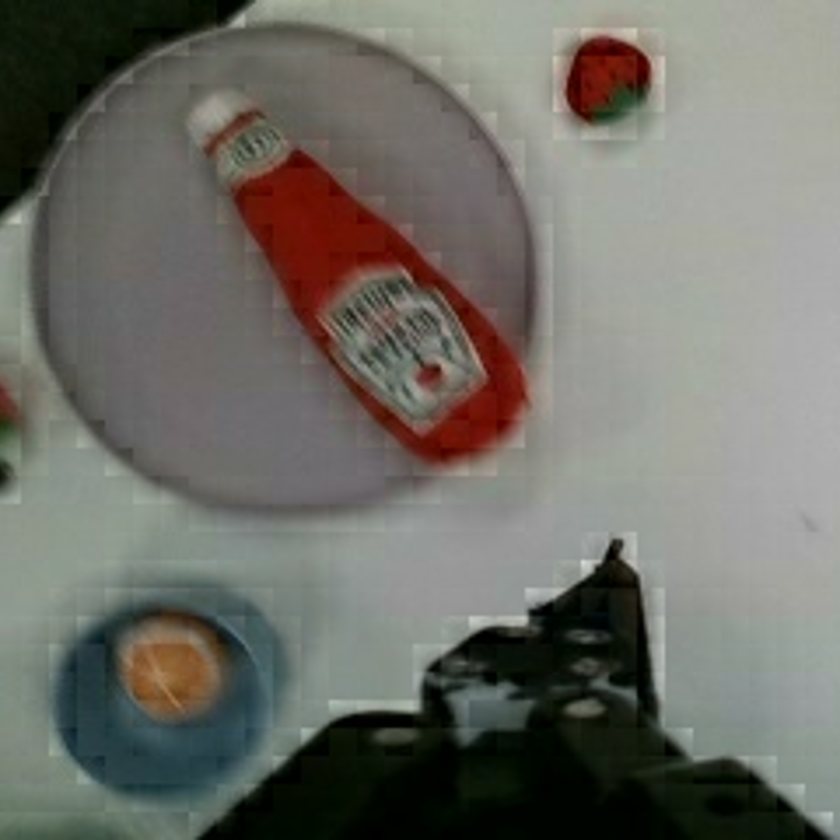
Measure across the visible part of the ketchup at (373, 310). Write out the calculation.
Real span ≈ 21.4 cm
Endpoints: (191, 128), (498, 435)
Span in the image = sqrt((498 - 191)^2 + (435 - 128)^2) = 434 px
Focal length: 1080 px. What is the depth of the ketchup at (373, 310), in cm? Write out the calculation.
Distance from the camera = focal length * real span / span in the image = 1080 * 21.4 / 434 = 53.3 cm
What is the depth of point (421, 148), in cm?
53.5
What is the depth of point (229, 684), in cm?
53.7
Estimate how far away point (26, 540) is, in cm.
54.3
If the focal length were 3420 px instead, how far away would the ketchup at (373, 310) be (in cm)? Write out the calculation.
Distance from the camera = focal length * real span / span in the image = 3420 * 21.4 / 434 = 168.6 cm
